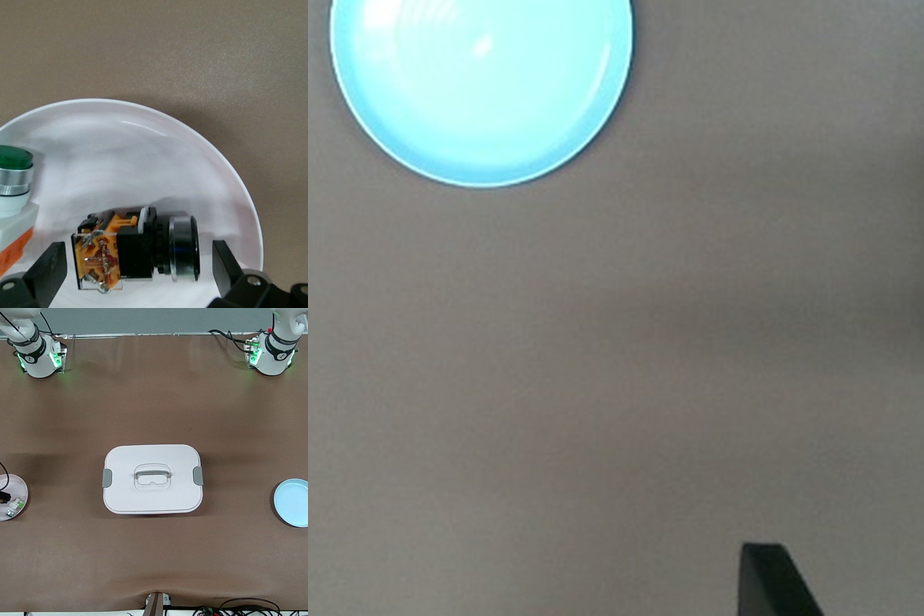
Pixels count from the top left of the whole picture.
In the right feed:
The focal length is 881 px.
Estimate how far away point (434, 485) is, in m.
0.620
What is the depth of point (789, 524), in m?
0.622
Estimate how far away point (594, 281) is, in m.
0.587
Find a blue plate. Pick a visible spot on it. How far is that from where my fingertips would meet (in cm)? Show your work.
Where the fingertips would meet: pixel (479, 592), depth ~ 16.4 cm
Blue plate: pixel (483, 32), depth ~ 54.9 cm
Ahead = object depth - fingertip depth = 54.9 - 16.4 = 38.5 cm
Right of the fingertips ~ -2.2 cm
Down from the fingertips ~ -20.5 cm
Straight-line distance = sqrt(ahead**2 + right**2 + down**2) = sqrt(38.5**2 + (-2.2)**2 + (-20.5)**2) = 43.7 cm
